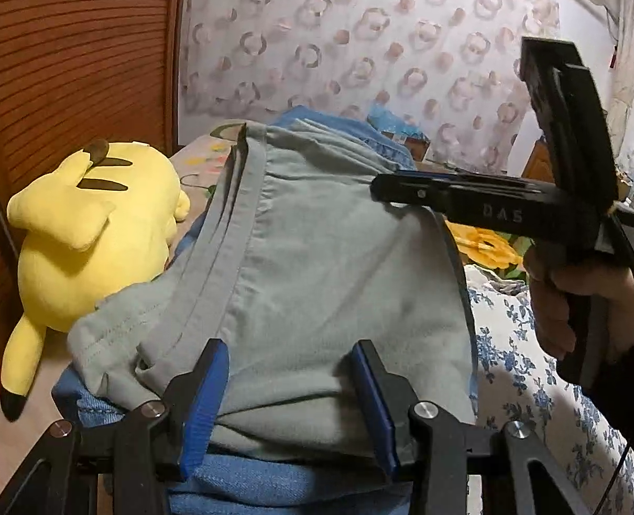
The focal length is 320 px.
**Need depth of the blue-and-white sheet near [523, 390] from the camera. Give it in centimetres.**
About 22.2 cm

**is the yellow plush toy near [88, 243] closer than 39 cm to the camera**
Yes

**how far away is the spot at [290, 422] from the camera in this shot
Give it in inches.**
About 3.7 in

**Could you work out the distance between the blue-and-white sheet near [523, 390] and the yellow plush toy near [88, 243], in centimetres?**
About 45.1 cm

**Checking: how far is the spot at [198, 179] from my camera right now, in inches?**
About 29.6 in

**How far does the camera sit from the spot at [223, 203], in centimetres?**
About 16.5 cm

